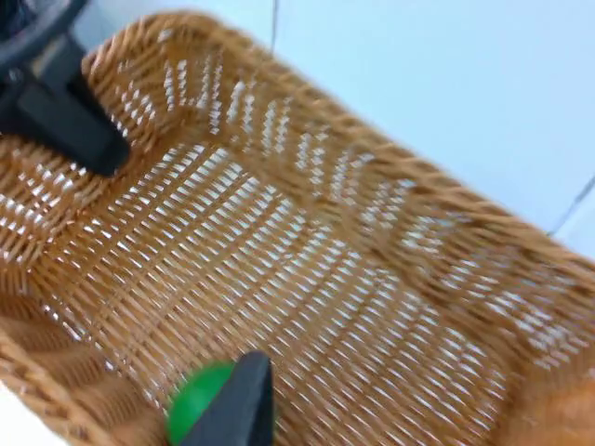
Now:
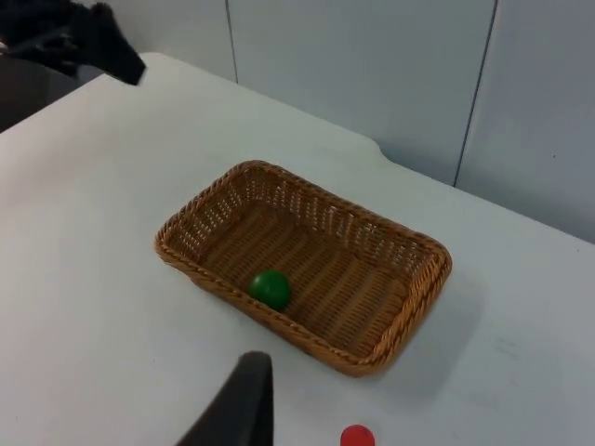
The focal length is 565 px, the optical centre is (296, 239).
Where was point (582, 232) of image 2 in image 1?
out of view
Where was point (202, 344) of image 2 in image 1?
out of view
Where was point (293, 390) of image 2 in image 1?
out of view
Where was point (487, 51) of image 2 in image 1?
out of view
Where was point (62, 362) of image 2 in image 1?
out of view
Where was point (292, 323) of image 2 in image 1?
out of view
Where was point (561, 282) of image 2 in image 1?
out of view
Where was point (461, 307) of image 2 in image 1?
out of view
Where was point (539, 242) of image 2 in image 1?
out of view
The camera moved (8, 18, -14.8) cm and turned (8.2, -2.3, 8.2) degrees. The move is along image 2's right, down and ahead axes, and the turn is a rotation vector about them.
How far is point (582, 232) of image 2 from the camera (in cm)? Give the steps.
Same point in image 1: out of view, so can't triangulate
Depth: about 73.9 cm
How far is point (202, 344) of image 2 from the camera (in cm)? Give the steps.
Same point in image 1: out of view, so can't triangulate
Depth: about 60.8 cm
